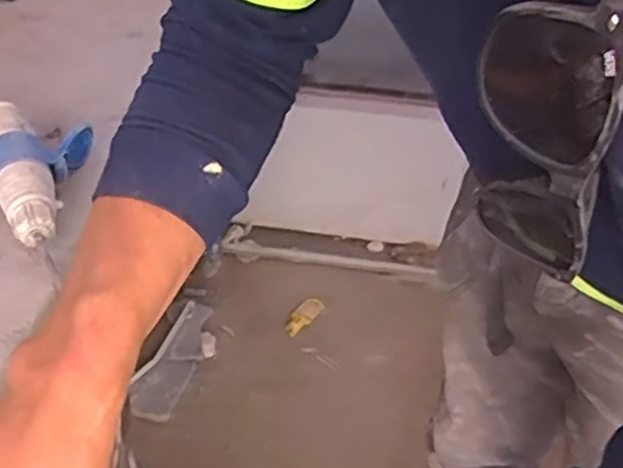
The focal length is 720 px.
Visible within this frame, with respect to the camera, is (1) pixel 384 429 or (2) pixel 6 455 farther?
(1) pixel 384 429

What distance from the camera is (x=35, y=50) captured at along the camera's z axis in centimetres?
95.7

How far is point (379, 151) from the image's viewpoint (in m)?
1.755

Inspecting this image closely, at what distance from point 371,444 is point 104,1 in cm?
92.6

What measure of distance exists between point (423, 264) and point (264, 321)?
0.444 m

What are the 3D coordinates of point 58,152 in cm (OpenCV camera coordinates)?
(-23.5, -7.6, 66.2)

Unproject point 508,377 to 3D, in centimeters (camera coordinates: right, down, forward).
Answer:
(19.6, 14.2, 72.3)

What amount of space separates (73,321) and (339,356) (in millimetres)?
1291

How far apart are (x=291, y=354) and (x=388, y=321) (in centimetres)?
24.8

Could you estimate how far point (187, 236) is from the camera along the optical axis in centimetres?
37.4

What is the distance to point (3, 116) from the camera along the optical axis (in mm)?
675

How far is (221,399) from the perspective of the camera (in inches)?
57.53

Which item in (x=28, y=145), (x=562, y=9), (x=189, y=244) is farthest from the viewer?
(x=28, y=145)

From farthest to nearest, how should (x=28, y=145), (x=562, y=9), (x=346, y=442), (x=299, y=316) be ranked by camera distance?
(x=299, y=316), (x=346, y=442), (x=28, y=145), (x=562, y=9)

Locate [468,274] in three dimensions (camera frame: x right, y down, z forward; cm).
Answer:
(14.4, 3.7, 66.6)

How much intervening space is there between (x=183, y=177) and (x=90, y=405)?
0.122 metres

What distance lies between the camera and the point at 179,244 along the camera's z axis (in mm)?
370

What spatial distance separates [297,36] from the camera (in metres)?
0.397

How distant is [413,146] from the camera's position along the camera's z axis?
176.3cm

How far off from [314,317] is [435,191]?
457mm

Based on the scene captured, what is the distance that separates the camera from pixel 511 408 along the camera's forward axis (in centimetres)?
74.5

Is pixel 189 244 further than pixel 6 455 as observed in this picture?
Yes

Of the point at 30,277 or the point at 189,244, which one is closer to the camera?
the point at 189,244
